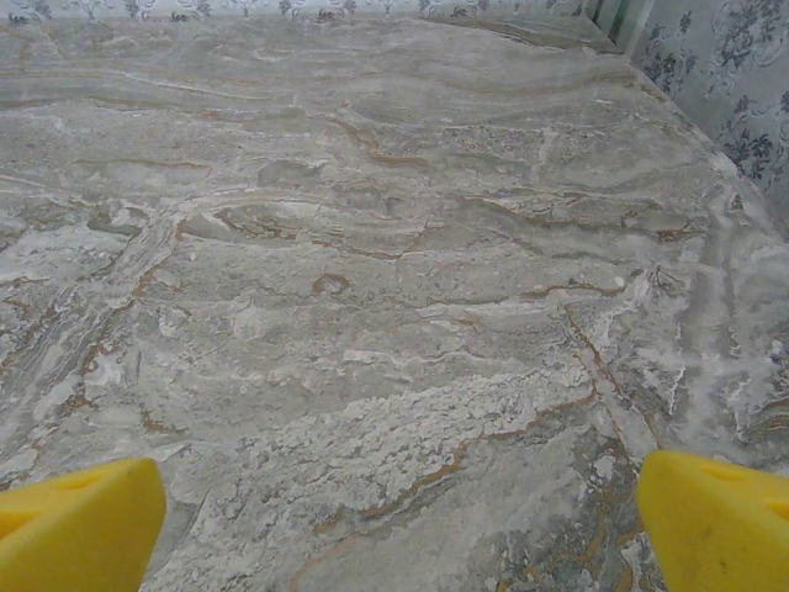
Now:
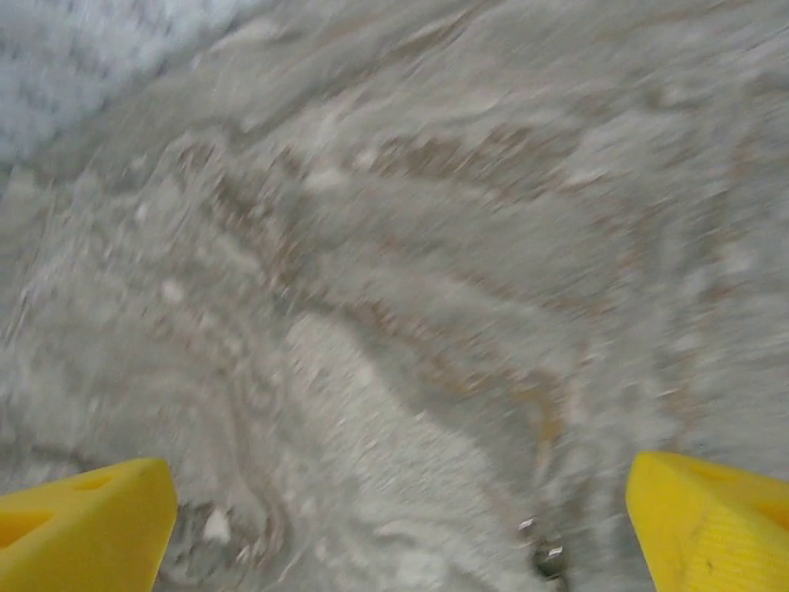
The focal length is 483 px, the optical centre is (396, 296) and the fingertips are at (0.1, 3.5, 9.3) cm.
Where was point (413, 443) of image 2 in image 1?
out of view
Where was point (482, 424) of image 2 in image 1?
out of view
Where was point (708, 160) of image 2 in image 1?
[119, 278]
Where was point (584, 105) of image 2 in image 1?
[38, 212]
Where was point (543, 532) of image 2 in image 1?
out of view
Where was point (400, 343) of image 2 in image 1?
out of view
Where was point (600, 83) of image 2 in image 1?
[64, 196]
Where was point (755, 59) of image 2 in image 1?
[186, 208]
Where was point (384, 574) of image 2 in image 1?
out of view
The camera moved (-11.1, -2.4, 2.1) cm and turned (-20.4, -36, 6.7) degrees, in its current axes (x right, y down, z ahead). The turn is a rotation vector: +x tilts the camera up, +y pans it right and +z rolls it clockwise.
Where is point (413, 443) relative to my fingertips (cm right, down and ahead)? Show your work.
Match in image 1: out of view, so can't triangulate
Estimated depth ~ 22.6 cm
Right of the camera = (x - centre x) * depth / focal length = (413 - 396) * 22.6 / 483 = 0.8 cm
Down from the camera = (y - centre y) * depth / focal length = (443 - 296) * 22.6 / 483 = 6.9 cm
Offset = (right, down, depth) - fingertips = (0.8, 6.9, 22.6) - (0.1, 3.5, 9.3) = (0.7, 3.4, 13.3) cm
Between the fingers? no
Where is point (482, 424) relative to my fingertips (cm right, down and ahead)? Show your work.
Match in image 1: out of view, so can't triangulate
Estimated depth ~ 21.2 cm
Right of the camera = (x - centre x) * depth / focal length = (482 - 396) * 21.2 / 483 = 3.8 cm
Down from the camera = (y - centre y) * depth / focal length = (424 - 296) * 21.2 / 483 = 5.6 cm
Offset = (right, down, depth) - fingertips = (3.8, 5.6, 21.2) - (0.1, 3.5, 9.3) = (3.7, 2.1, 11.9) cm
Between the fingers? no
